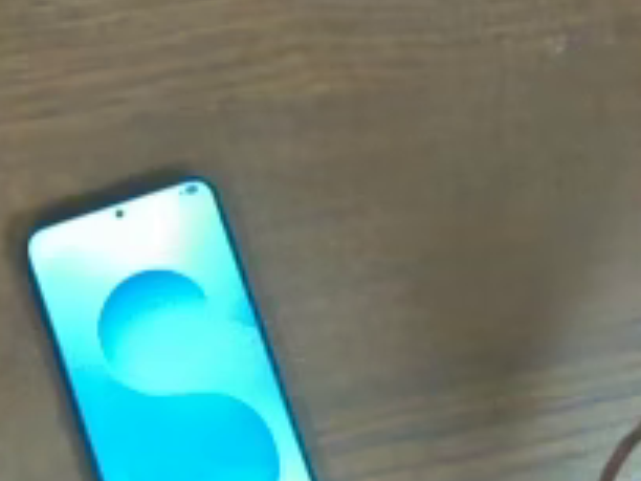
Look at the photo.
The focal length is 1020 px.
depth of the point at column 538, row 111: 447 mm
depth of the point at column 388, row 388: 412 mm
depth of the point at column 221, row 45: 401 mm
depth of the point at column 337, row 155: 413 mm
